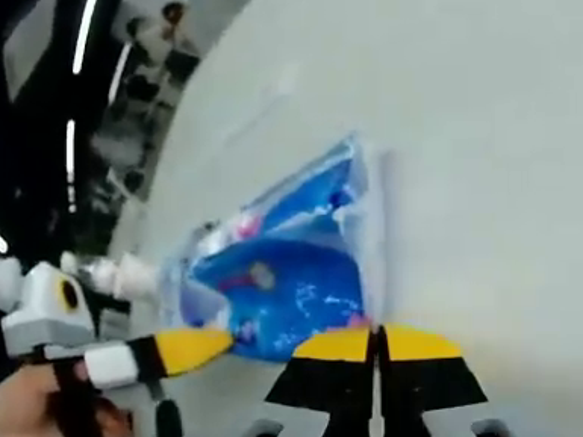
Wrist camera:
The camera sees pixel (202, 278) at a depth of 0.209 m.
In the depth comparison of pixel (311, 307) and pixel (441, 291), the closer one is pixel (441, 291).
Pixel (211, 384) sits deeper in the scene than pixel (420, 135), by 0.123 m.
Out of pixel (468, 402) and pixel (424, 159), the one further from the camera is pixel (424, 159).
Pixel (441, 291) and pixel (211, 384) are 0.240 m apart.
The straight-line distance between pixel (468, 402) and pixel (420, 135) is 0.122 m.
